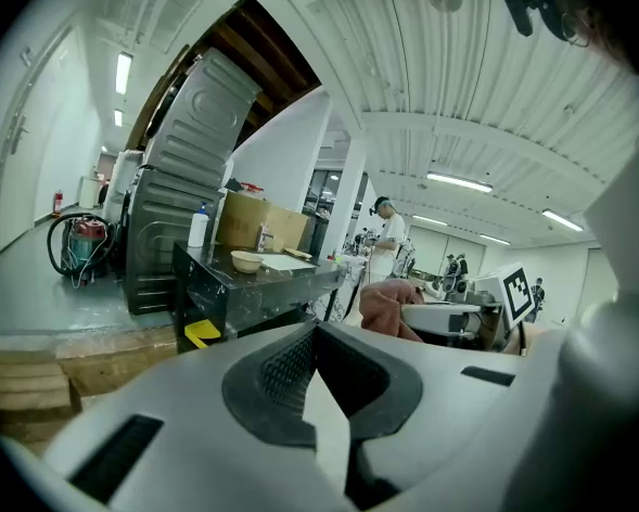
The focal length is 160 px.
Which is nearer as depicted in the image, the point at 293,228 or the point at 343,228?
the point at 293,228

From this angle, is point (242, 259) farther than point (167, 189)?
No

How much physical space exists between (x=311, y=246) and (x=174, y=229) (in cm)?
189.2

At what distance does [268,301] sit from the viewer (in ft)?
1.73

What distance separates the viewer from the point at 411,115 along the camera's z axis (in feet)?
5.17

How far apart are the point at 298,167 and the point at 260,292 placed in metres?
1.58

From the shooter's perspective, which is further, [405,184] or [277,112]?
[405,184]

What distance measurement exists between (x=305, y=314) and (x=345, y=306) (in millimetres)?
622

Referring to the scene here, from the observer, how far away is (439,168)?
8.287 ft

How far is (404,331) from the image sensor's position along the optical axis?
0.16 m

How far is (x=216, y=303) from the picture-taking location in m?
0.41

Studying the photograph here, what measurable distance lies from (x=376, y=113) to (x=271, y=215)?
218.7 cm

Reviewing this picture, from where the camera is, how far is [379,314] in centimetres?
18.6

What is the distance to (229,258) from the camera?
618 mm

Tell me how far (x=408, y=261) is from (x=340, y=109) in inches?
82.46

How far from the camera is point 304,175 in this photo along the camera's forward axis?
1.61m

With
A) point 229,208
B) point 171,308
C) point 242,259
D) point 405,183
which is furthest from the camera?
point 405,183

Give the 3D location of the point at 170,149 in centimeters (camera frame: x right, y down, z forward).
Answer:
(-78.1, -55.3, 56.8)

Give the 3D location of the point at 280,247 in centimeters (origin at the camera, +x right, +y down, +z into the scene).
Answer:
(-28.3, -5.8, 116.4)

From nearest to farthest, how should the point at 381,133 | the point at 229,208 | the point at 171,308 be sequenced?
the point at 171,308 < the point at 229,208 < the point at 381,133

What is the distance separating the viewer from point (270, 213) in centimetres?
107.5

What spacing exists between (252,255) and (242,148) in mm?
2415

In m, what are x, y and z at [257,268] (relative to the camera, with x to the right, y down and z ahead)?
(-0.214, 0.045, 0.548)
